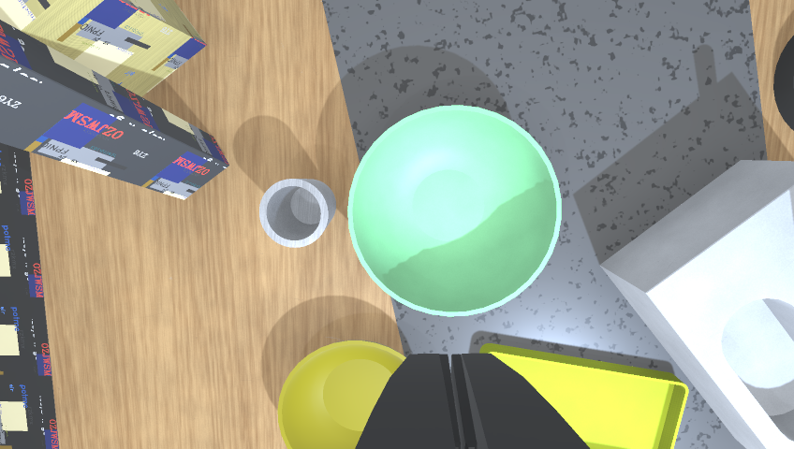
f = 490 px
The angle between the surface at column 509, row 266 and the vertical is 29 degrees.
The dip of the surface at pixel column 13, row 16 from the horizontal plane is 0 degrees.
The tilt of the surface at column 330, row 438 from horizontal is 42 degrees.
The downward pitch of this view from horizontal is 81 degrees.
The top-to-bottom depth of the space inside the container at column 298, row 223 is 2 in.
